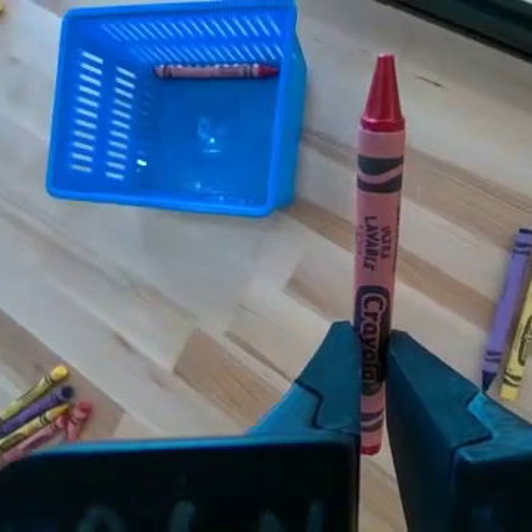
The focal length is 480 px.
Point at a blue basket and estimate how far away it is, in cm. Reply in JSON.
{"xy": [176, 110], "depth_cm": 32.8}
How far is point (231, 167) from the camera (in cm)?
31.5
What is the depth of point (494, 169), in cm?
26.8
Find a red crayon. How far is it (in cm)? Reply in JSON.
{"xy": [371, 266], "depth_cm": 9.2}
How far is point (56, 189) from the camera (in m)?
0.287
